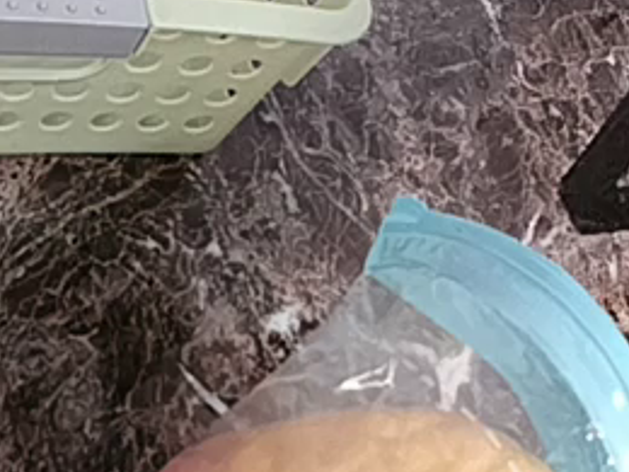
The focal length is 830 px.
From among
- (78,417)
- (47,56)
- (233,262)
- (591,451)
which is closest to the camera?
(591,451)

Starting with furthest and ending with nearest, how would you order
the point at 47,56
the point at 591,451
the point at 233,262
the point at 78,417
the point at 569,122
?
the point at 569,122
the point at 233,262
the point at 78,417
the point at 47,56
the point at 591,451

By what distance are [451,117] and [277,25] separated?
0.168 m

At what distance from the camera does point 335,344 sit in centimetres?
11.6

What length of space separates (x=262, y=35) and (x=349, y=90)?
135 millimetres

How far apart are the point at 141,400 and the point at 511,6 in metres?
0.298

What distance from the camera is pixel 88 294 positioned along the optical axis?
228 mm

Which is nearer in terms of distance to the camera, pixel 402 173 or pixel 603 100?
pixel 402 173

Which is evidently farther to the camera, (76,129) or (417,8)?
(417,8)

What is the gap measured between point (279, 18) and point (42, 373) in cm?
11.1

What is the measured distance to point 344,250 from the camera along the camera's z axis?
0.284m

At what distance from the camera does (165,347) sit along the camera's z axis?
234mm

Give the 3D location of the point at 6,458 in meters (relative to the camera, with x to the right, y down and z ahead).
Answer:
(-0.079, 0.056, 0.196)

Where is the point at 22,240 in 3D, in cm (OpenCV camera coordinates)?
(-8.2, 0.0, 22.6)

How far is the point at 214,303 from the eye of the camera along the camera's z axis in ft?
0.813

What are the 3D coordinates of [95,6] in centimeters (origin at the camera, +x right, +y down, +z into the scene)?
(-4.5, -4.9, 16.7)

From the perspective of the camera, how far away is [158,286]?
241mm

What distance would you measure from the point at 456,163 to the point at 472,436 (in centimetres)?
24.4

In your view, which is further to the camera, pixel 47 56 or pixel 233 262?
pixel 233 262

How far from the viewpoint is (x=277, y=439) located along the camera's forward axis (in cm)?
10.3

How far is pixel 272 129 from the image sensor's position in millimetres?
291

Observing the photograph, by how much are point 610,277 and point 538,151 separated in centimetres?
6.5

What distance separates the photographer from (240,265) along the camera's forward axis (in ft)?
0.850
